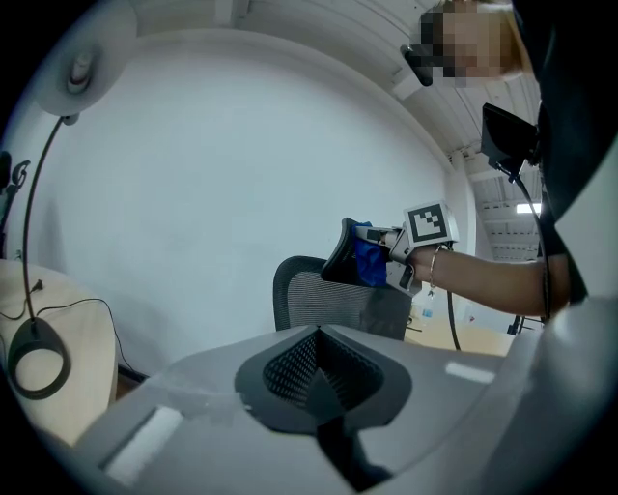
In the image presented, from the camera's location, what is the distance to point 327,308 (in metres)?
0.330

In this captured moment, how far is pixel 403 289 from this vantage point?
22.8 centimetres

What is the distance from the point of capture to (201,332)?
21.14 inches

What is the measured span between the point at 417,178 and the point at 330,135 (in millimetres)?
930

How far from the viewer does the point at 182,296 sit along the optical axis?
51.4 cm

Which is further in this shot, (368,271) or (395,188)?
(395,188)

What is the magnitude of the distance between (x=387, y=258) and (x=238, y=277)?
602 millimetres

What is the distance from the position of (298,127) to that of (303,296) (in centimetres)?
89.5

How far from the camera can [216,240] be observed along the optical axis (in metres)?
0.579

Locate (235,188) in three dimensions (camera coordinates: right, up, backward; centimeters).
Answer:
(-35.6, 28.7, -60.4)

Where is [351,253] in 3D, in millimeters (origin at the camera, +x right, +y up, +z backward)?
(87, -9, -314)

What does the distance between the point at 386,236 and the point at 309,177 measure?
0.630m

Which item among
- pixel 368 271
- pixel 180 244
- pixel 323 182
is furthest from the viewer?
pixel 323 182

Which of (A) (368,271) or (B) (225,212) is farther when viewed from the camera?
(B) (225,212)

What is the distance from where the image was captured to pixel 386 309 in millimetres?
411

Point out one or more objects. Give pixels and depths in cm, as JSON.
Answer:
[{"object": "cloth", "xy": [369, 258], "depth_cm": 28.3}]

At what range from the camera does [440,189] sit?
1281 millimetres

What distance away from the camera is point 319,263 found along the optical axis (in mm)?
328
